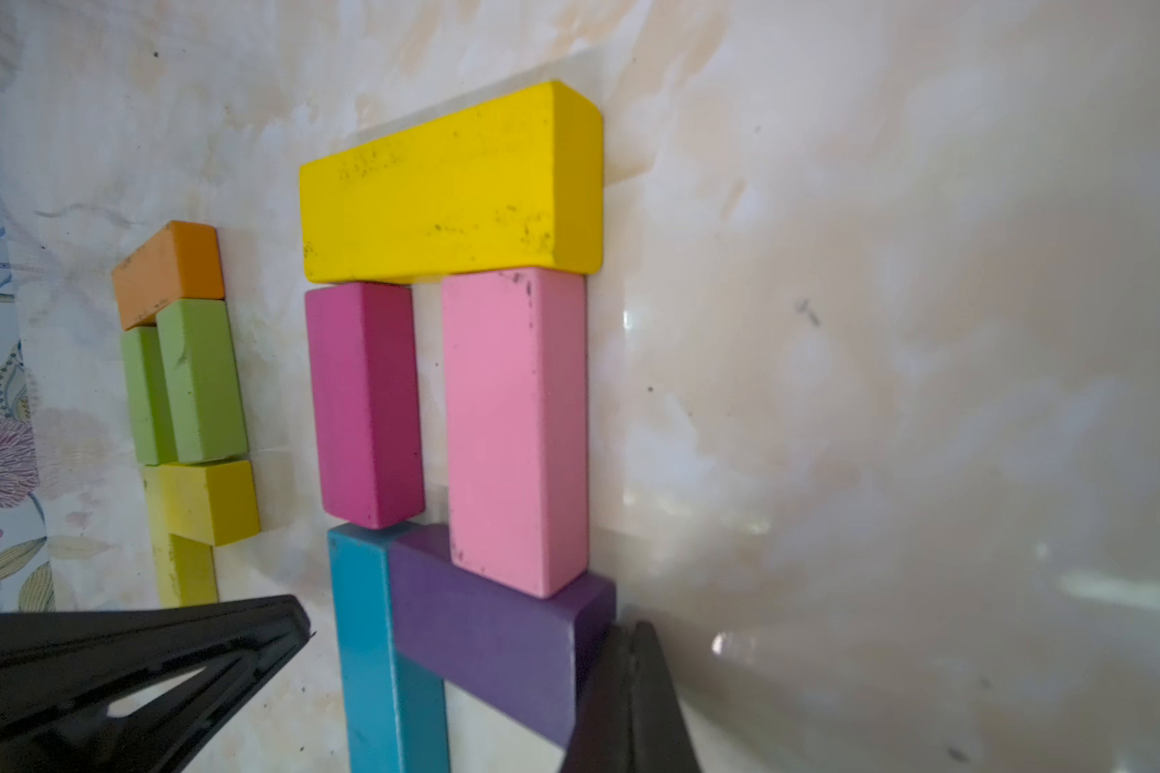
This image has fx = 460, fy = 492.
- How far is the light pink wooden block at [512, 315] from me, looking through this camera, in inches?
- Looks like 3.5 inches.
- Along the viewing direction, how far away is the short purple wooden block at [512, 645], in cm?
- It's about 9.8 centimeters away.
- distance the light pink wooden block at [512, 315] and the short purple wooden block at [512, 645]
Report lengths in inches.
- Straight line: 2.5 inches.
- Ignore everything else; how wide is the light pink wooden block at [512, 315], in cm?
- It measures about 3.0 centimeters.
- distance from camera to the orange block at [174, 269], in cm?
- The orange block at [174, 269] sits about 18.1 centimeters away.
